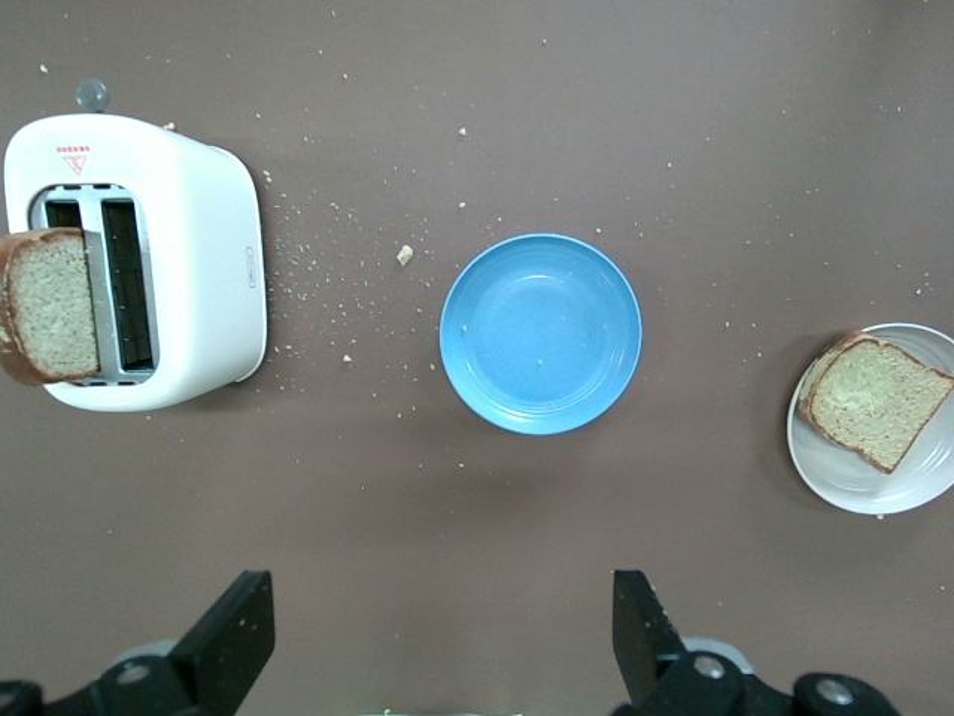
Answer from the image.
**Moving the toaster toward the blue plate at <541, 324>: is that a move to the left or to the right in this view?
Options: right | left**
right

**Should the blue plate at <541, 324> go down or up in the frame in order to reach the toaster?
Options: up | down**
up

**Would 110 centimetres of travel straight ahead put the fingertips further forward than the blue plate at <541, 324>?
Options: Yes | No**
Yes

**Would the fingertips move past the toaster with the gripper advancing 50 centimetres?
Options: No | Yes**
Yes

